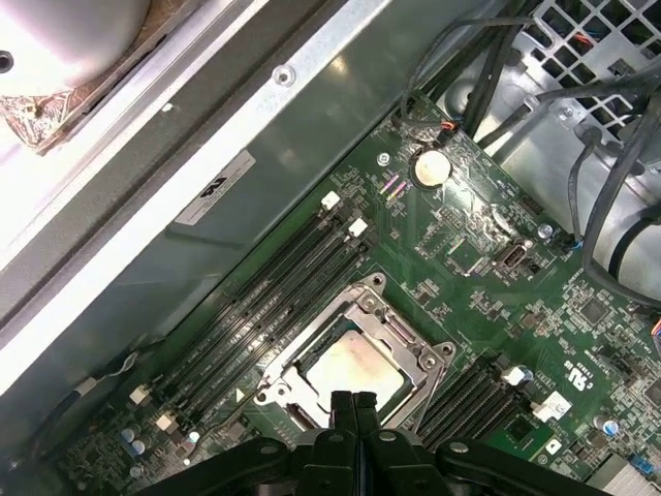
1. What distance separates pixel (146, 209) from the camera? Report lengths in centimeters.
~8.7cm
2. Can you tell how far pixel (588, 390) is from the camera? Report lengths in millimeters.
~230mm
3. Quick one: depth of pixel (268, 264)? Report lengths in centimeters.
~23.4cm
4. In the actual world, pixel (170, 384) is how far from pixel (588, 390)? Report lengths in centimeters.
~23.7cm
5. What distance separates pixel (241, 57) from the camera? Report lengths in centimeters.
~8.6cm
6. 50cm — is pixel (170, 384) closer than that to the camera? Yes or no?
yes
